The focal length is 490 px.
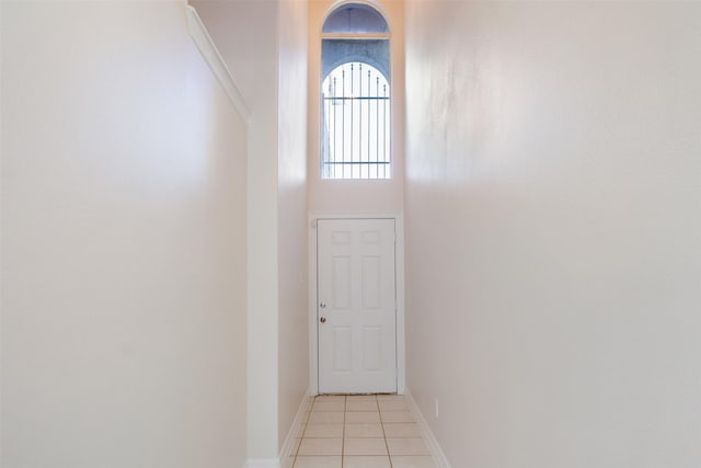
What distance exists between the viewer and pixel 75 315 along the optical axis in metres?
1.06

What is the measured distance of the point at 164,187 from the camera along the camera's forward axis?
1631 mm

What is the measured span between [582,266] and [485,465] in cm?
129

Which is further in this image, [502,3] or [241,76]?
[241,76]

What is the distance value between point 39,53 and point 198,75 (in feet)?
3.81

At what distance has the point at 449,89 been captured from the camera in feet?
9.76

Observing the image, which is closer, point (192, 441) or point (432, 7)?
point (192, 441)

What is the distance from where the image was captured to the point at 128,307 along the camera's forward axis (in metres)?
1.33

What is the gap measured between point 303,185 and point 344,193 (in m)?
0.60

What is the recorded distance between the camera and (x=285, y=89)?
11.7 ft

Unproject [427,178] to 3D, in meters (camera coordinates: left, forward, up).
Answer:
(-0.59, 3.74, 0.43)

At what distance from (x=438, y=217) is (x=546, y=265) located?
1777 millimetres

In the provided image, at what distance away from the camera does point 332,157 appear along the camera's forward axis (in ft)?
18.0

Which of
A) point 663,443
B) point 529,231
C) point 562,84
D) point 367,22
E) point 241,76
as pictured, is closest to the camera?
point 663,443

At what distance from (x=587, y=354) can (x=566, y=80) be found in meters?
0.75

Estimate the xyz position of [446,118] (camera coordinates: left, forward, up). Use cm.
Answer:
(-60, 308, 72)

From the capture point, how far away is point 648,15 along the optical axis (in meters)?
1.01

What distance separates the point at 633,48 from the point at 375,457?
3165 millimetres

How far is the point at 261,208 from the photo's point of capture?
10.4ft

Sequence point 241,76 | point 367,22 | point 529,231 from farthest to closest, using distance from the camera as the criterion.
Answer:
point 367,22 > point 241,76 > point 529,231

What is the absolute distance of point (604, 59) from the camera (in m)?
1.18

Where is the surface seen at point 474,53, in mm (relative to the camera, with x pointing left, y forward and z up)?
(-609, 2391, 885)

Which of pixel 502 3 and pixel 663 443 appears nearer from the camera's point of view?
pixel 663 443
